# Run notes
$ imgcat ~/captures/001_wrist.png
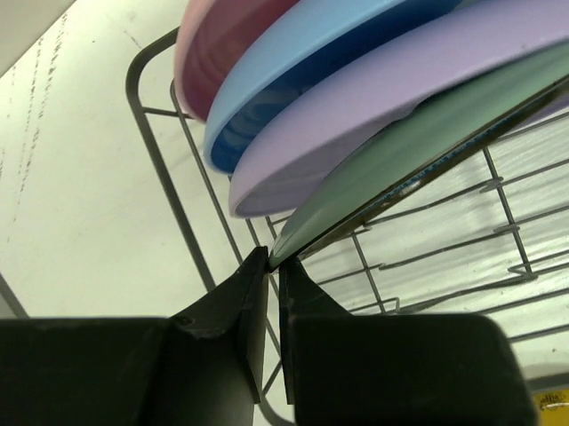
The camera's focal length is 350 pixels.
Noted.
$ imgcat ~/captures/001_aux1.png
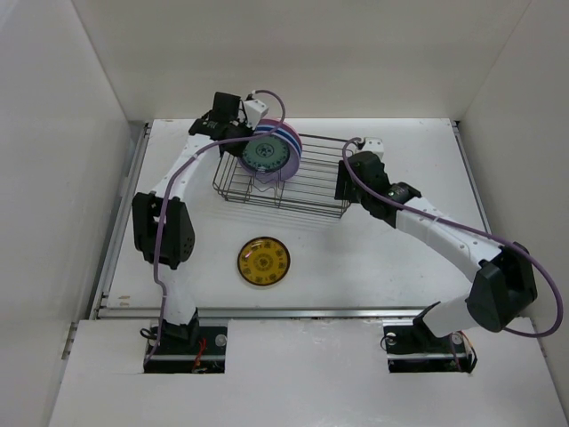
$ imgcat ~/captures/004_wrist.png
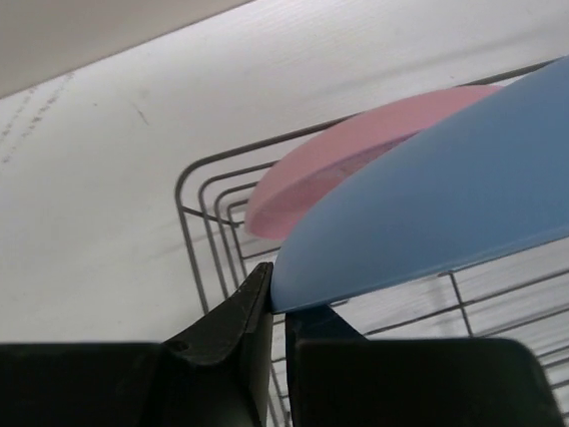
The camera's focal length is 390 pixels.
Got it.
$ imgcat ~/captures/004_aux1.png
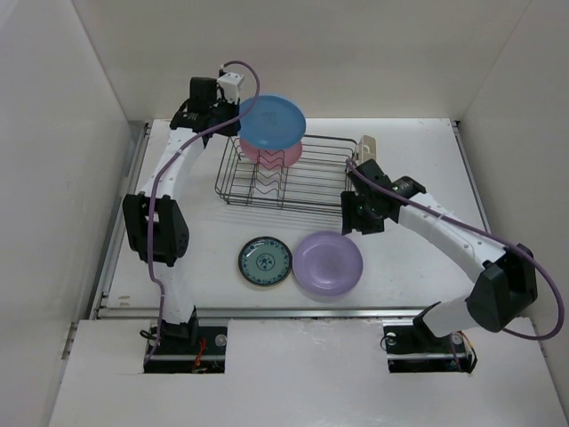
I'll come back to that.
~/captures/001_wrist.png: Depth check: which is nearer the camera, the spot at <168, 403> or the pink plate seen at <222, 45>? spot at <168, 403>
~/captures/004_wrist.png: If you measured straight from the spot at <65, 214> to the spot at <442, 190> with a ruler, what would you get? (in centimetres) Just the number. 37.0
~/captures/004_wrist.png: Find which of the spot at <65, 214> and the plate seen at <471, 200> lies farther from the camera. spot at <65, 214>
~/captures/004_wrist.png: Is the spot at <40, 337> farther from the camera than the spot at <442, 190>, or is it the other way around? spot at <40, 337>
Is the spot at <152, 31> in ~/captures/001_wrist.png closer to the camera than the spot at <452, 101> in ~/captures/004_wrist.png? nope
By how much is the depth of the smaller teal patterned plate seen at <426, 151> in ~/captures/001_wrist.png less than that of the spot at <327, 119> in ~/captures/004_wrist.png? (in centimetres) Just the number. 27.8
